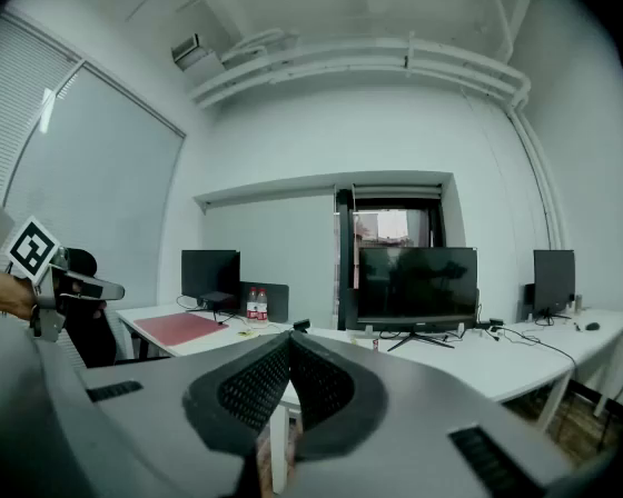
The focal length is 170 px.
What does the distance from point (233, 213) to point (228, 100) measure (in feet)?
5.253

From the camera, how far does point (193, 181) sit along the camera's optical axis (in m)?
1.317

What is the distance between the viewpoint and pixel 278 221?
1291mm

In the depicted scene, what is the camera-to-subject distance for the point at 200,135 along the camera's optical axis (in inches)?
52.59

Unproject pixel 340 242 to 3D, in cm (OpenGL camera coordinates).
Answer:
(22.1, 4.6, -125.6)

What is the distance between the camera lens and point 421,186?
114.0cm

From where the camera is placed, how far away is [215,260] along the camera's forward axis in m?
0.977

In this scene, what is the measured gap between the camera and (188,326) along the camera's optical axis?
72.7cm

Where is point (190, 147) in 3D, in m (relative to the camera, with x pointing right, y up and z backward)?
(-1.153, 1.009, -1.244)

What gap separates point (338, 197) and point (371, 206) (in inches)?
10.78

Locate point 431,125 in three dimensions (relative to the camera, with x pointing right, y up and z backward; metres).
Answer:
(0.965, 0.964, -1.015)

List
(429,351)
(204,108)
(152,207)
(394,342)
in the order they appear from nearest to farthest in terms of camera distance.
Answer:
(429,351)
(394,342)
(152,207)
(204,108)

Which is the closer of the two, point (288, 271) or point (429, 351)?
point (429, 351)

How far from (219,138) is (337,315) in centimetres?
201.3

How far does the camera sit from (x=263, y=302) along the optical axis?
94.8cm

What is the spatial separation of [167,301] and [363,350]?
158.3cm

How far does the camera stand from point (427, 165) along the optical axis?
98.3cm

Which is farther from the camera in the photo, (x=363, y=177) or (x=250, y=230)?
(x=250, y=230)

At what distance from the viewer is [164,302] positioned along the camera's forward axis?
3.353 ft

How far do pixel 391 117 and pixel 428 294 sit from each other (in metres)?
1.305

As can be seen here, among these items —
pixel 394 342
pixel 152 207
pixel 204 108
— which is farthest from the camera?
pixel 204 108

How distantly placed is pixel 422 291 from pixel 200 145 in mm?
2181

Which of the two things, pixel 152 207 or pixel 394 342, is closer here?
pixel 394 342
